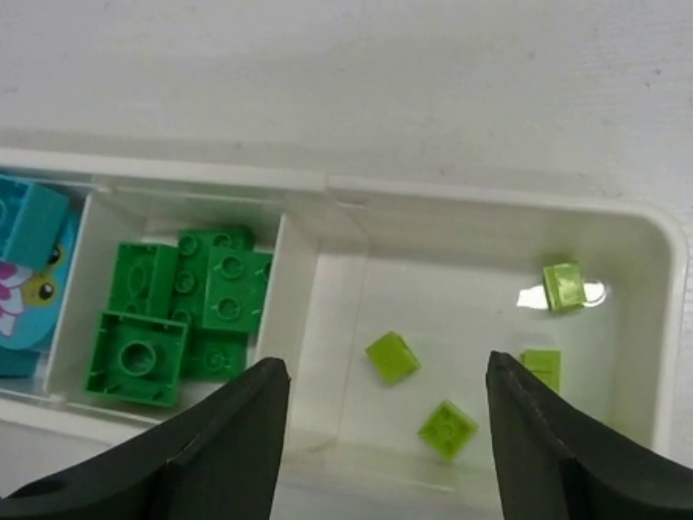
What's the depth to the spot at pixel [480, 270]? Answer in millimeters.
241 mm.

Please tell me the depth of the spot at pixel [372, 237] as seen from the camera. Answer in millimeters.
243 mm.

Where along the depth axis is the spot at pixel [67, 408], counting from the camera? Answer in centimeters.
22.6 cm.

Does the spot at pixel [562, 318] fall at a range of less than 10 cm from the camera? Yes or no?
No.

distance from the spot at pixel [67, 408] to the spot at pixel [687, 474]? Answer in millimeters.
211 mm.

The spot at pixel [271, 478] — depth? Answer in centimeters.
13.0 cm.

